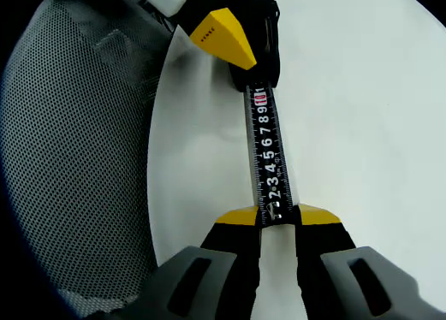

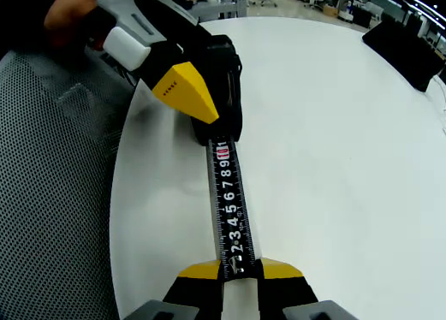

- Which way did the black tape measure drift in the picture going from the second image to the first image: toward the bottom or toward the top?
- toward the top
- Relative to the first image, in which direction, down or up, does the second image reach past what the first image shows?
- up
